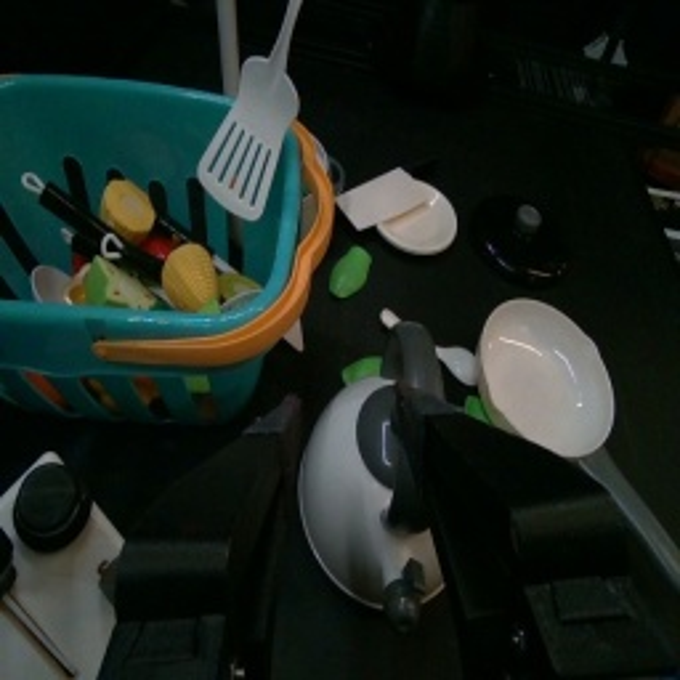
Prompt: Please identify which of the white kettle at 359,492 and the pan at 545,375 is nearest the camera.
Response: The white kettle

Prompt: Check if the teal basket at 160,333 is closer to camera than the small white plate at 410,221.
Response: Yes

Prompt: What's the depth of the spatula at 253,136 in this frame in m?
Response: 0.274m

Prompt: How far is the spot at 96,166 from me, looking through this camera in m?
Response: 0.338m

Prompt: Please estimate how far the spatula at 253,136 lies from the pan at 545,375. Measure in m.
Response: 0.287m

